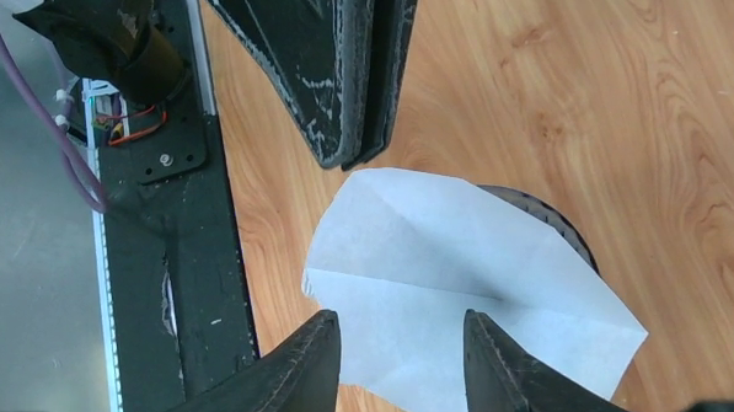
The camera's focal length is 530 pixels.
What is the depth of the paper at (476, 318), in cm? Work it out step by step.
Physical size ≈ 11.7 cm
Edge pixels: (314, 237), (615, 387)
Apparent size = √((615 - 314)² + (387 - 237)²) = 336 px
Depth = focal length · physical size / apparent size = 530 · 11.7 / 336 = 18.5 cm
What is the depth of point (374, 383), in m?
0.184
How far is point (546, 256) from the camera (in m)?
0.176
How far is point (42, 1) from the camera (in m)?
0.347
